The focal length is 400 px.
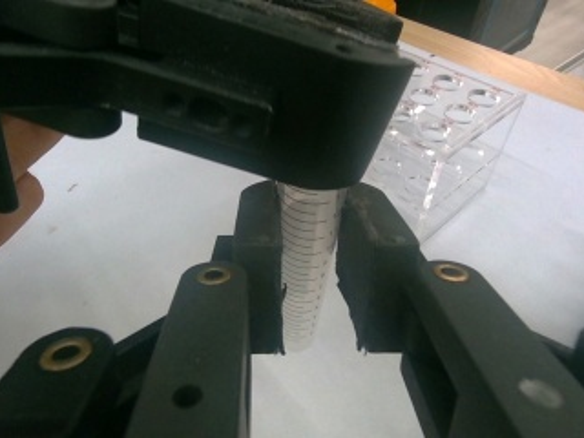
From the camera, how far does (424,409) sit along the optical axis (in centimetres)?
7.4

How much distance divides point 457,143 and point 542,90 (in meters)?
0.28

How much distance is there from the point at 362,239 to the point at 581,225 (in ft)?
0.78

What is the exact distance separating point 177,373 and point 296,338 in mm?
86

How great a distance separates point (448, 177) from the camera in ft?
0.75

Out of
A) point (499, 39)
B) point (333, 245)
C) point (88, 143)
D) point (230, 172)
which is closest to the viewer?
point (333, 245)

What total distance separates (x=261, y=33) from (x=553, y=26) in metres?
2.69

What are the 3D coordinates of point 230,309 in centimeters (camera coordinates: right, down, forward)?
(-1.0, 1.5, 6.4)

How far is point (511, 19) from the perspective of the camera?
1.55 m

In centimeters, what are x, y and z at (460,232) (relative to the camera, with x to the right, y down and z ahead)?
(10.6, 0.9, 25.2)

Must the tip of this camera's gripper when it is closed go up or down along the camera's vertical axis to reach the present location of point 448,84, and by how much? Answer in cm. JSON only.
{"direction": "up", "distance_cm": 8.7}

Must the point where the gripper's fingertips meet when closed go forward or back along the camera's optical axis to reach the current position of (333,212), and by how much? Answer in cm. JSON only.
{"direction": "back", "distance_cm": 2.1}

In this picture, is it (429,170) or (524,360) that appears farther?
(429,170)

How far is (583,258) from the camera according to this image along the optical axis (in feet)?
0.78

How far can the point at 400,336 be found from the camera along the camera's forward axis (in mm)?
86

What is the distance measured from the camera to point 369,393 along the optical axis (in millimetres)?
186

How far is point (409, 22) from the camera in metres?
0.52

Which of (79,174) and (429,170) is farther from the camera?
(79,174)

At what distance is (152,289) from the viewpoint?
22.6 cm

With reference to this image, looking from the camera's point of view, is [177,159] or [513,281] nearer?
[513,281]

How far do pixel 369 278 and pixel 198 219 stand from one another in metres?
0.20

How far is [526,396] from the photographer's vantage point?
0.162 ft

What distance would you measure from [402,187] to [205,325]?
0.19m

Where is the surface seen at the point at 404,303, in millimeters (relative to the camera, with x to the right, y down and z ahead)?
(23, 18, 83)

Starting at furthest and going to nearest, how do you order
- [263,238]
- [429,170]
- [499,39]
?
[499,39]
[429,170]
[263,238]

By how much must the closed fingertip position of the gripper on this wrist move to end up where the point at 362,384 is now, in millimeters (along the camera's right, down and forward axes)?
(28, 72, 77)

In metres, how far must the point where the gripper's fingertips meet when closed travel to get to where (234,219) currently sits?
0.15
